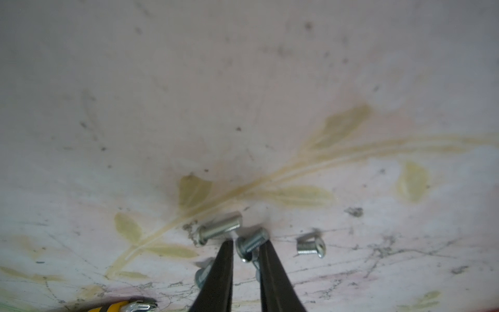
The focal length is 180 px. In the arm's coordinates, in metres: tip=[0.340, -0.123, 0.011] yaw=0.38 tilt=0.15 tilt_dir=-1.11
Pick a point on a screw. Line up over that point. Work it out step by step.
Screw: pixel (305, 247)
Where the gripper would land: (246, 251)
Error right in the picture ≈ 0.032 m
Error up in the picture ≈ 0.000 m
Picture right, in the arm's axes = (cos(yaw), sin(yaw)) = (cos(0.38), sin(0.38)) = (0.929, 0.371)
Picture up, in the arm's axes = (-sin(yaw), cos(yaw)) = (-0.371, 0.929)
Move = error right × picture right + error up × picture up = 0.032 × (0.929, 0.371) + 0.000 × (-0.371, 0.929) = (0.030, 0.012) m
Target = tip + move = (0.340, -0.123) + (0.030, 0.012) = (0.370, -0.111) m
Length of the move = √(0.030² + 0.012²) = 0.032 m
Lined up to begin with (within 0.02 m)? 0.032 ≥ 0.02, so no
